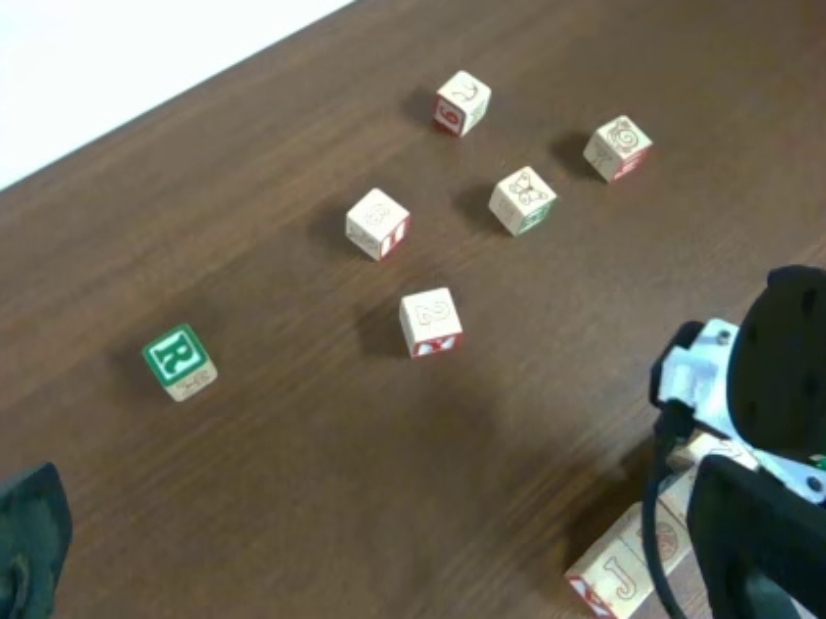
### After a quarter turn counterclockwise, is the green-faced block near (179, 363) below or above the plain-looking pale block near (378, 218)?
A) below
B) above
A

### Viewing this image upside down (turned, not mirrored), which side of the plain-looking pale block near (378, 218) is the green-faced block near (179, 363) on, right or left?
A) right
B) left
A

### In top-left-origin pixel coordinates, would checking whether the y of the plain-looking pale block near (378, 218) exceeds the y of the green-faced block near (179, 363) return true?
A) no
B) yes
A

